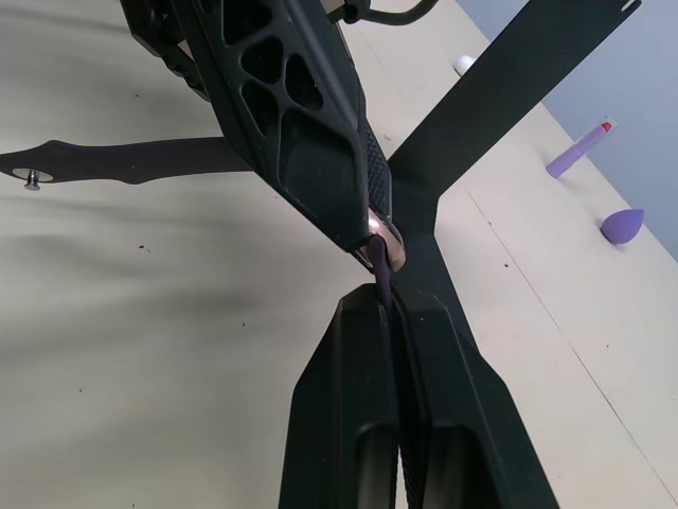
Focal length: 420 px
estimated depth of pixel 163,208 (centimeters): 17.5
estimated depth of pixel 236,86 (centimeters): 7.1
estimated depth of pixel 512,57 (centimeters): 18.6
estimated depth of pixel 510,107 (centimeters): 20.8
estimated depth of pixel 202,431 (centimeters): 13.4
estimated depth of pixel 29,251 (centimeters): 13.7
